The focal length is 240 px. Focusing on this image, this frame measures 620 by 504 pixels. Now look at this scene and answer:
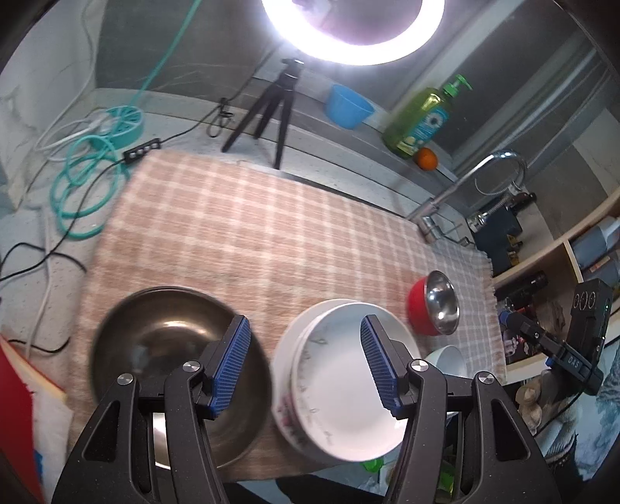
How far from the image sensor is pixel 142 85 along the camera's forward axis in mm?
298

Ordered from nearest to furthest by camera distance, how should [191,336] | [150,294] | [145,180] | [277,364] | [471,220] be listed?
1. [150,294]
2. [191,336]
3. [277,364]
4. [145,180]
5. [471,220]

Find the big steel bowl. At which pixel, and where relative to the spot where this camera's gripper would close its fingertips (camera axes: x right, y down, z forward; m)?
(170, 349), offset (-0.108, 0.038, 0.028)

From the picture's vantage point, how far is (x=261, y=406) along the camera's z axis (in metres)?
0.153

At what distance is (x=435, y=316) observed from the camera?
36.9 cm

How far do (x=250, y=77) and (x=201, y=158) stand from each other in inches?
7.64

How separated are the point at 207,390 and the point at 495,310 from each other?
0.773 metres

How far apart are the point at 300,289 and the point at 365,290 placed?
10.5 cm

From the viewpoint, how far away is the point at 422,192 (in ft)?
2.041

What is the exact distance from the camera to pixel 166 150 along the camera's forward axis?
29.2 cm

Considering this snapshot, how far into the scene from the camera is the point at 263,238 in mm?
302

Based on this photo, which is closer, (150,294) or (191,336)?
(150,294)

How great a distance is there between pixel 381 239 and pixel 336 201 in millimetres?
108

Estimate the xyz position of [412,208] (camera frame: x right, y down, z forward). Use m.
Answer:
(0.303, -0.138, 0.615)

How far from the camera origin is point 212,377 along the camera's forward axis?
6.9 cm

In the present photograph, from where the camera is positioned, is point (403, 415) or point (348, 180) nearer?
point (403, 415)

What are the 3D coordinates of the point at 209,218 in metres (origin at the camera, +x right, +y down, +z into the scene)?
(-0.120, -0.050, 0.279)

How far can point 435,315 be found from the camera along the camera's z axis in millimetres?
369
